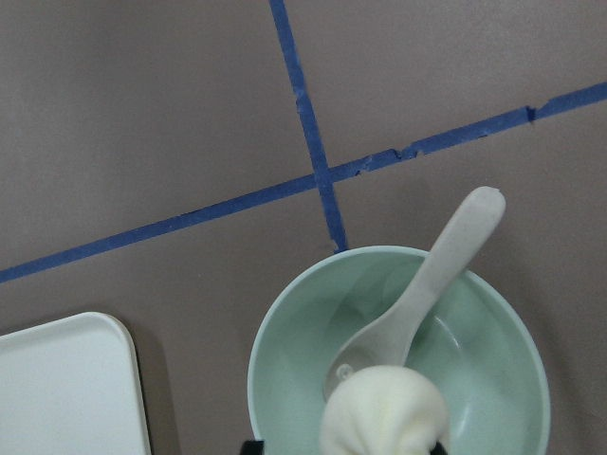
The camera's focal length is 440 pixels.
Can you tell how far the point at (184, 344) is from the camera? Approximately 29.6 centimetres.
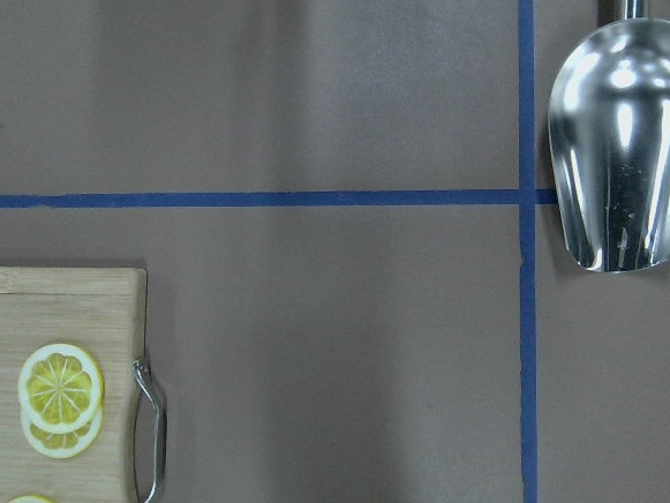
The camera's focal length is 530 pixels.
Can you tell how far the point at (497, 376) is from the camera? Approximately 34.6 centimetres.
